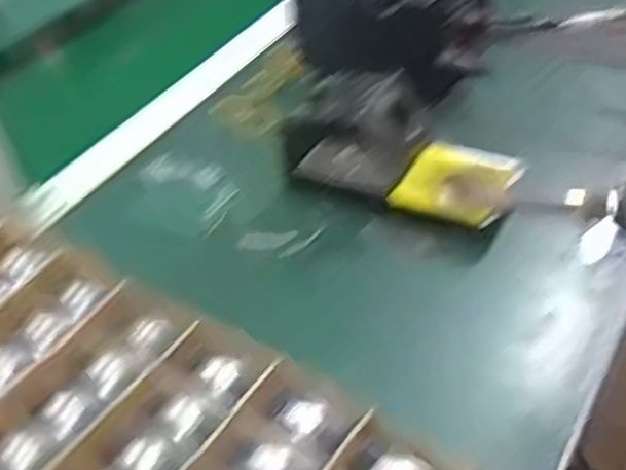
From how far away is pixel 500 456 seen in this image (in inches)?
21.34

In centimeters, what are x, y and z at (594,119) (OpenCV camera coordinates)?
(22.6, -9.2, 61.4)

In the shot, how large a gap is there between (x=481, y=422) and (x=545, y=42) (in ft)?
1.162

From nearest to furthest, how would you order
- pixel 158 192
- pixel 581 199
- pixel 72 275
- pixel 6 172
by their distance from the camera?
pixel 581 199, pixel 72 275, pixel 6 172, pixel 158 192

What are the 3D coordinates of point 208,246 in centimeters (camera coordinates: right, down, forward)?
(-7.7, 0.9, 57.8)

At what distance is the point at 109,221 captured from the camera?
1.929 ft

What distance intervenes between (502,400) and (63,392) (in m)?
0.302

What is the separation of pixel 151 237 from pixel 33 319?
154 millimetres

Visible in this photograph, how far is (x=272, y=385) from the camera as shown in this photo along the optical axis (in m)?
0.380

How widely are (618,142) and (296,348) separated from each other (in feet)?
0.974

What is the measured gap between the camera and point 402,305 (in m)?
0.565

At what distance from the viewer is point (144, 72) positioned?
45.55 inches

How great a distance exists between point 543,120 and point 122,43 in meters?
0.708

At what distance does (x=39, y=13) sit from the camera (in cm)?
129.6

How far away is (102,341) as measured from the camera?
0.420 m

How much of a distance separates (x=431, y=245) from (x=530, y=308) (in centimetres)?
8.1

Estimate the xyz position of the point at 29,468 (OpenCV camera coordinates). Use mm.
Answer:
(-135, 112, 374)

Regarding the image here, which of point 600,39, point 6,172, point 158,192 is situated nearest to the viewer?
point 6,172

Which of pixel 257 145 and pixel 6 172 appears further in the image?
pixel 257 145

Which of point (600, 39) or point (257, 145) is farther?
point (600, 39)

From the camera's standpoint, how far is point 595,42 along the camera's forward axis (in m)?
0.690

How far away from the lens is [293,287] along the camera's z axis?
1.898 ft

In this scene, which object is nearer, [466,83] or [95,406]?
[95,406]
